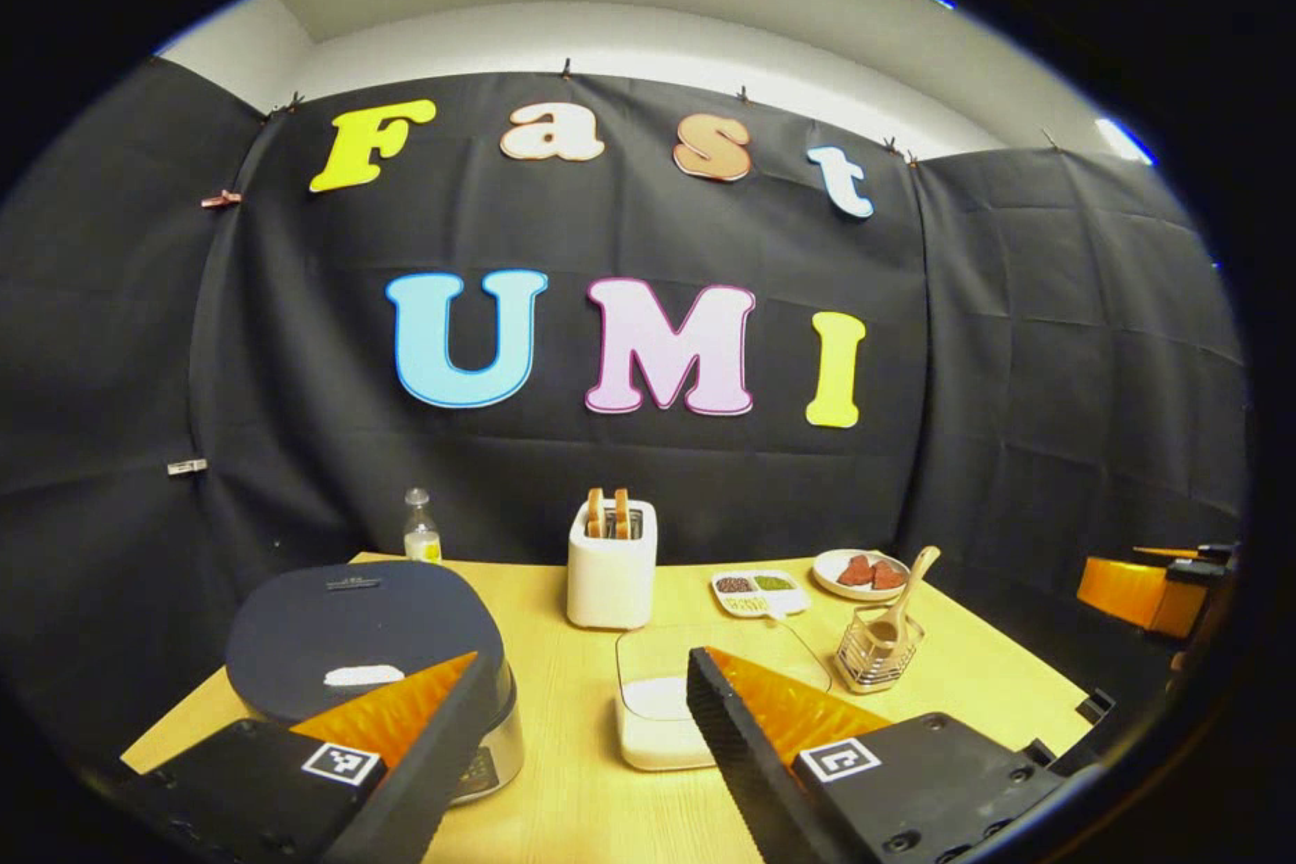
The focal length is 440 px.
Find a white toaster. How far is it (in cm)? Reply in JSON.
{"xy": [613, 563], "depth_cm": 56.0}
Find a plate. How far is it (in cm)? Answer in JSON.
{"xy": [830, 572], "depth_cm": 71.5}
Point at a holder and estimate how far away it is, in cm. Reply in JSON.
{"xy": [878, 645], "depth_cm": 35.5}
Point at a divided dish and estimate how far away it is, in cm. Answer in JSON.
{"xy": [758, 591], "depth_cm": 67.2}
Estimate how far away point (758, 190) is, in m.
0.776
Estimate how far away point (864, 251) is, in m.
0.789
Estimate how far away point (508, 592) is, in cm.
69.6
